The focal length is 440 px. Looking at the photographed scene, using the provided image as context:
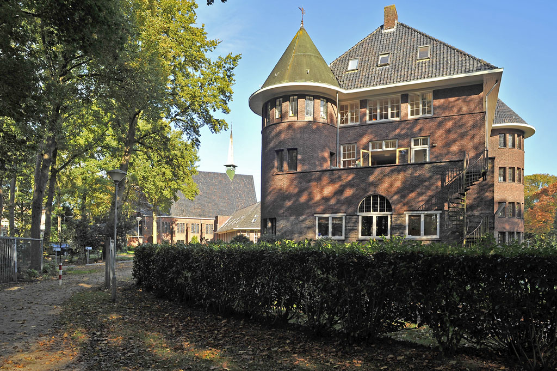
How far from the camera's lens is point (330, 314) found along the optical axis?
311 inches

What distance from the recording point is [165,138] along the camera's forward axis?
28312 mm

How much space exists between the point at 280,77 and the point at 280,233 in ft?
33.3

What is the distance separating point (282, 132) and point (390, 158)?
776 centimetres

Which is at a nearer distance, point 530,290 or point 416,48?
point 530,290

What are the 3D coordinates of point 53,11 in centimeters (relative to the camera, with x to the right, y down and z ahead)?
(-595, -459, 1159)

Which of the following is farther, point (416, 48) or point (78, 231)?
point (78, 231)

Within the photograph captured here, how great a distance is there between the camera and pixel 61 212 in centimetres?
4344

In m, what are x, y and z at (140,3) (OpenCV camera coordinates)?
(-7.28, -9.59, 23.16)

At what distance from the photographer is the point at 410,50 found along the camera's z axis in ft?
99.4

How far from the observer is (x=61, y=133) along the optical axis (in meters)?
21.4

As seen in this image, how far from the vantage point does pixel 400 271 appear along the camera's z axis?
7004 mm

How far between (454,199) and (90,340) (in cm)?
1937

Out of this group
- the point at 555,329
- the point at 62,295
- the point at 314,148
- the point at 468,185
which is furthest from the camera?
the point at 314,148

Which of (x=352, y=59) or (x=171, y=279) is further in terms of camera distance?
(x=352, y=59)

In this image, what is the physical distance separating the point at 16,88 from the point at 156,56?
12.4 m

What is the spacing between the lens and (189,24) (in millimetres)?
26734

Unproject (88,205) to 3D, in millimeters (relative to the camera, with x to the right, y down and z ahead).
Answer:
(-19143, 2032, 44281)

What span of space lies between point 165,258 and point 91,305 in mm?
2593

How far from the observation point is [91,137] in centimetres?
3397

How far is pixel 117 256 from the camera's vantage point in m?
42.6

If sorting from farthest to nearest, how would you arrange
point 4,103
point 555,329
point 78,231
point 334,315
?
point 78,231
point 4,103
point 334,315
point 555,329

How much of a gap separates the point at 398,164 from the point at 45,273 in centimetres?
1980
